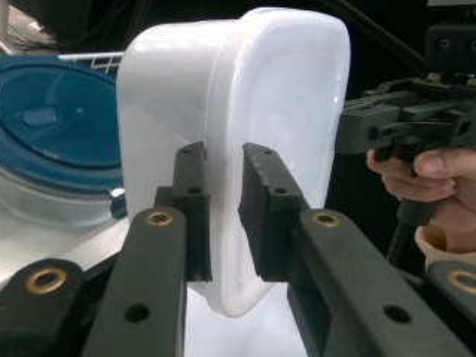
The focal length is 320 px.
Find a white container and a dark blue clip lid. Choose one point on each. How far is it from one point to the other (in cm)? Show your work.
White container: at (229, 84), depth ≈ 10.9 cm
Dark blue clip lid: at (27, 121), depth ≈ 21.0 cm
Offset across the image ≈ 12.4 cm
Depth offset = 21.0 − 10.9 = 10.1 cm
Total distance = √(offset across the image² + depth offset²) = √(12.4² + 10.1²) = 16.0 cm
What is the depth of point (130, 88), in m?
0.151
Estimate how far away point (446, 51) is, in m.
0.222
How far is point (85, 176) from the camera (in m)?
0.204
